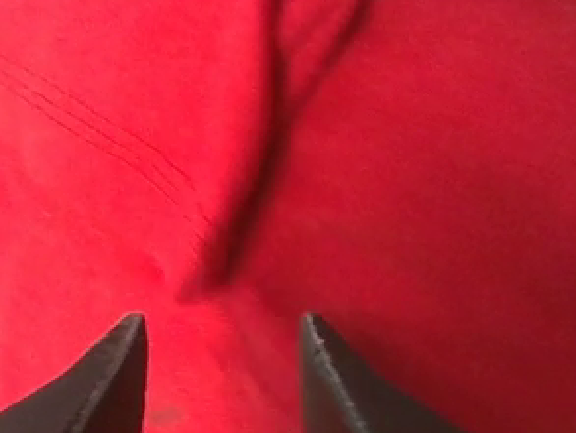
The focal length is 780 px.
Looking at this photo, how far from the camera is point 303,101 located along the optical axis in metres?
0.152

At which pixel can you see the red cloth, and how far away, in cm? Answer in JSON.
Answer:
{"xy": [543, 144], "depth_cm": 12.0}

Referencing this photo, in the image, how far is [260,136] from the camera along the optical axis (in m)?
0.154

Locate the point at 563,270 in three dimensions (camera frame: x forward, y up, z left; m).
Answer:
(0.120, -0.008, -0.041)

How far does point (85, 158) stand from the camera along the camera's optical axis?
0.187 metres

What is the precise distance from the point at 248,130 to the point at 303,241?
0.025m

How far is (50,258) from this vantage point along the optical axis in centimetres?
23.5

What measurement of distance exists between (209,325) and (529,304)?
82mm

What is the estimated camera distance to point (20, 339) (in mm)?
255

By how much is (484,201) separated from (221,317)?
7.3cm

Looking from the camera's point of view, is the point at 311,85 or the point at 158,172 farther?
the point at 158,172

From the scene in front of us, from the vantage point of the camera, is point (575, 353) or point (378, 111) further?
point (378, 111)

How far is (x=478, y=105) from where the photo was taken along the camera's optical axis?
0.417 ft

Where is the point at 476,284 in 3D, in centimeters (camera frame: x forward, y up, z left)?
(13.0, -1.1, -3.1)

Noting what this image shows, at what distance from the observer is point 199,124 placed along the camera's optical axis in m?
0.161

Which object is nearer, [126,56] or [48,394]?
[48,394]

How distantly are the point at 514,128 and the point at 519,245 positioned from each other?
1.8cm

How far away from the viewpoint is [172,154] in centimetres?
16.8
